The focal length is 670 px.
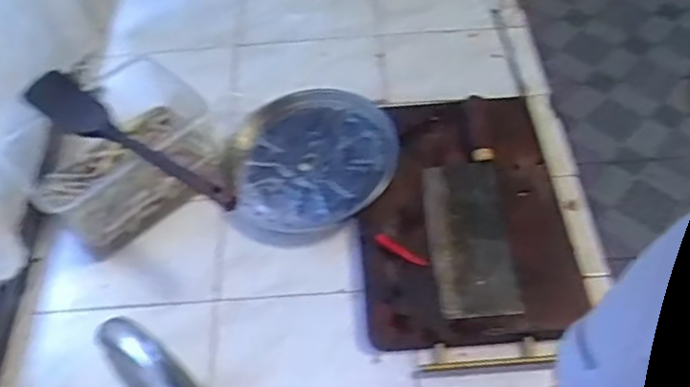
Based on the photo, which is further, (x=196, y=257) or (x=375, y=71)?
(x=375, y=71)

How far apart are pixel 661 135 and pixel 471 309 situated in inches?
52.62

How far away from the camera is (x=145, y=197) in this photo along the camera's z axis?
31.80 inches

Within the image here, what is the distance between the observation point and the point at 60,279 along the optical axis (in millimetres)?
799

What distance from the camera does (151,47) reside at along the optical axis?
1.034 m

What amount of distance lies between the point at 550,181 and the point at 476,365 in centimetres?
25.7

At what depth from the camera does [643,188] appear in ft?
5.511

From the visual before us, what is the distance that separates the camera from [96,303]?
0.780 metres

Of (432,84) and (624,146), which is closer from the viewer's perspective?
(432,84)

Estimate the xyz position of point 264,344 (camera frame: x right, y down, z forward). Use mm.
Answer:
(-88, 165, 735)

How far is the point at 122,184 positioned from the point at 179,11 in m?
0.369

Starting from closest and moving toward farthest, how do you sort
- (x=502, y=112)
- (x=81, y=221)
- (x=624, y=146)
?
(x=81, y=221) < (x=502, y=112) < (x=624, y=146)

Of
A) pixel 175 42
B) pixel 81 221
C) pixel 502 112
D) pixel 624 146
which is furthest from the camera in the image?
pixel 624 146

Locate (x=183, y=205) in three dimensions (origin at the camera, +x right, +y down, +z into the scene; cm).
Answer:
(-20.0, 1.5, 83.1)

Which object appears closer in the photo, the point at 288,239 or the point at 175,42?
the point at 288,239

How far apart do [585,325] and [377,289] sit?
0.356 m

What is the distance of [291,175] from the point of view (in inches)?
34.14

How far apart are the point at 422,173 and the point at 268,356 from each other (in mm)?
289

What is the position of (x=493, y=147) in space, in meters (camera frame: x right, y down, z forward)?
(0.184, -0.057, 0.835)

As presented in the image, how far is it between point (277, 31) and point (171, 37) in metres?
0.164

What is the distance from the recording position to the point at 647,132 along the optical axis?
72.21 inches

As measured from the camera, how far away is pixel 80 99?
779mm

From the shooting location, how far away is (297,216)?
0.821 meters
